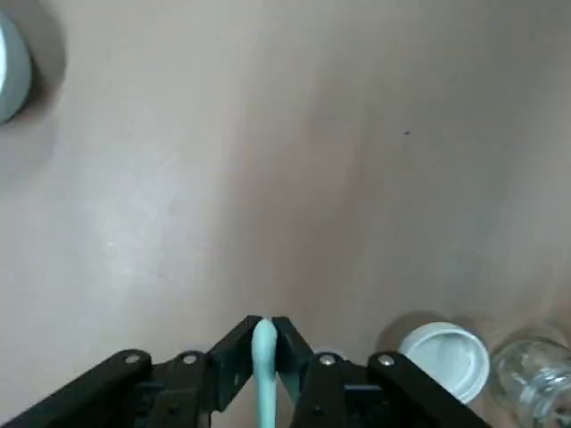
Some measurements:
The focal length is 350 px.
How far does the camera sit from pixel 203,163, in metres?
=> Roughly 0.286 m
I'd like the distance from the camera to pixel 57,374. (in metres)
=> Roughly 0.310 m
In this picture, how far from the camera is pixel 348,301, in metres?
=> Roughly 0.316 m
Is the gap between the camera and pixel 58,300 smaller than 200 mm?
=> No
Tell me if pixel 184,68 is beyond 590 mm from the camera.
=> No
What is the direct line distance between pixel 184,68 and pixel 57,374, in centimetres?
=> Roughly 29.1 cm
